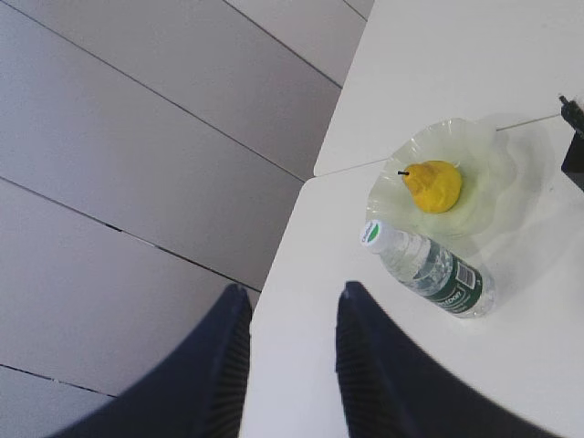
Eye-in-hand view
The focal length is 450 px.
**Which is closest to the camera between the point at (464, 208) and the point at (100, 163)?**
the point at (464, 208)

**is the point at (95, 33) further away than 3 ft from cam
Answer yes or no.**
yes

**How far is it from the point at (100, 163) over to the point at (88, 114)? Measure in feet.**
0.5 ft

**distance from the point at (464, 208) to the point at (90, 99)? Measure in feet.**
3.5 ft

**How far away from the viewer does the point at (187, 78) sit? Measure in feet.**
4.7 ft

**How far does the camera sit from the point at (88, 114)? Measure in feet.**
4.1 ft

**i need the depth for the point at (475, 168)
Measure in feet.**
2.0 ft

